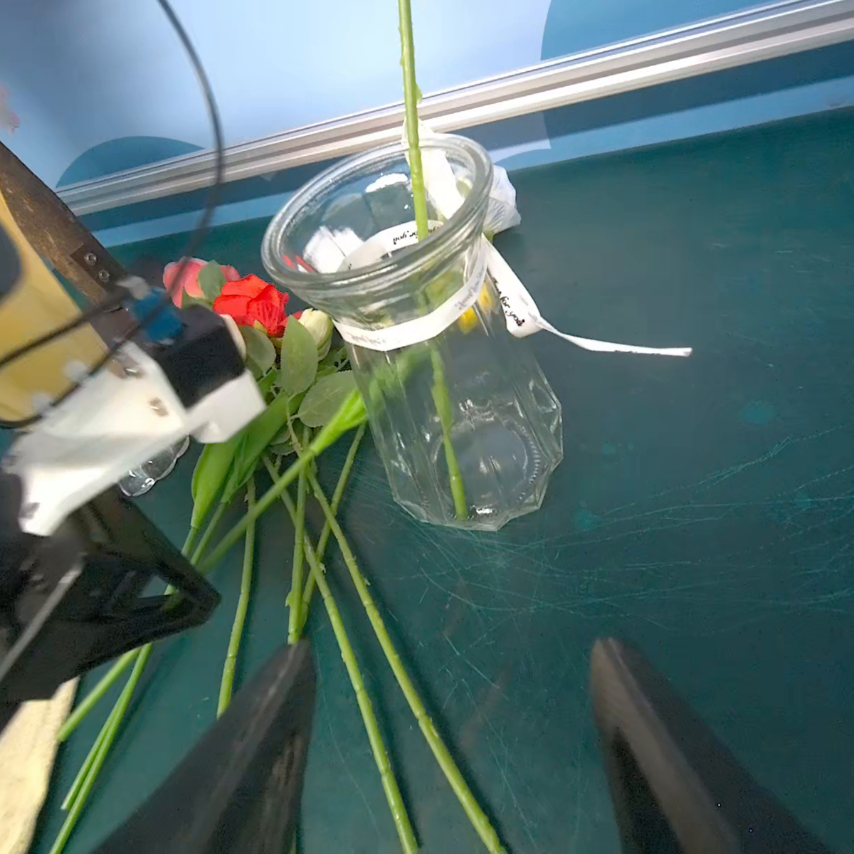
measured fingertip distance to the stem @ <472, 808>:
167 mm
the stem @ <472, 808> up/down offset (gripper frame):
157 mm down
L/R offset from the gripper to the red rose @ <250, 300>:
174 mm to the left
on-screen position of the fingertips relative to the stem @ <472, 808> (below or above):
above
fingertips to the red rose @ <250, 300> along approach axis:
358 mm
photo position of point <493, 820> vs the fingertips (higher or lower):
lower
